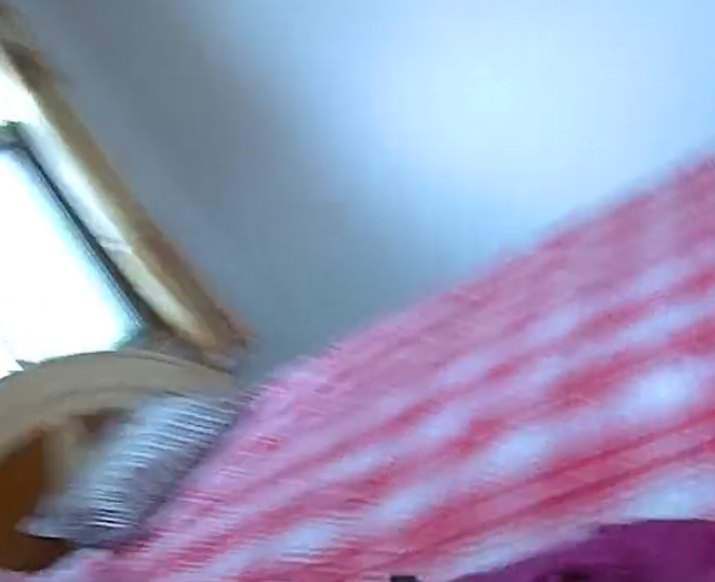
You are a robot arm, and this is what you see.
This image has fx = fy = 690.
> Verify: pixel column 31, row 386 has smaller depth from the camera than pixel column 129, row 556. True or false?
False.
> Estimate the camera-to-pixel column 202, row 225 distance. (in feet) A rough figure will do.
Roughly 9 feet.
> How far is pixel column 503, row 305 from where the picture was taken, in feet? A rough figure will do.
Roughly 4 feet.
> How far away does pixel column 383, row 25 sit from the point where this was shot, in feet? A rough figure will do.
Roughly 8 feet.
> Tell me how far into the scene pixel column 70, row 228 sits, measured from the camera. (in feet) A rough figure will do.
Roughly 7 feet.
